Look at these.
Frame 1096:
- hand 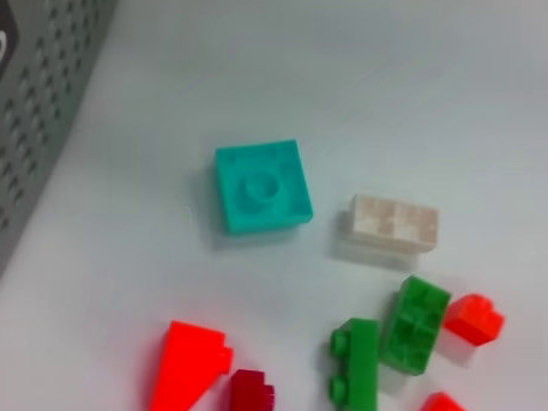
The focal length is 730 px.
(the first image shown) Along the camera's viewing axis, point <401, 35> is thirty-one centimetres out.
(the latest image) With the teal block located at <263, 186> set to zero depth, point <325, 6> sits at four centimetres.
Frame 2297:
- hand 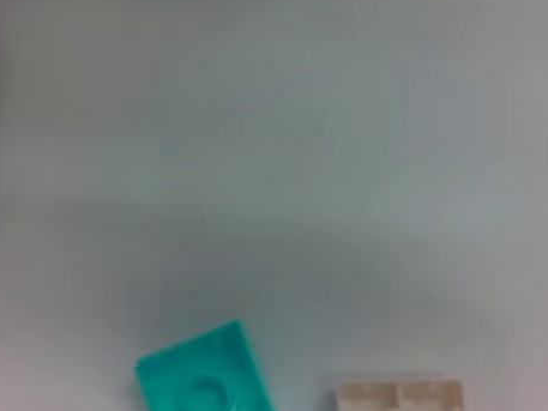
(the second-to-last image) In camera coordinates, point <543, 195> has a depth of thirty centimetres.
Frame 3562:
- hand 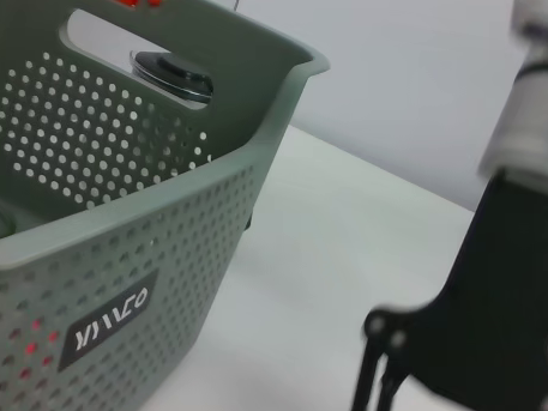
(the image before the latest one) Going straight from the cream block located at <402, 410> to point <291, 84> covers ten centimetres.
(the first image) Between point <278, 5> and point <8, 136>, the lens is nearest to point <8, 136>.
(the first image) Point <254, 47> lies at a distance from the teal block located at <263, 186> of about six centimetres.
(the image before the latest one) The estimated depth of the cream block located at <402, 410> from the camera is nineteen centimetres.
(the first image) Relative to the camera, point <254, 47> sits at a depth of thirty centimetres.
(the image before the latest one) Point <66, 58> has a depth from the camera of twenty-three centimetres.
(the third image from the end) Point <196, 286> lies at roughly twenty-six centimetres from the camera.
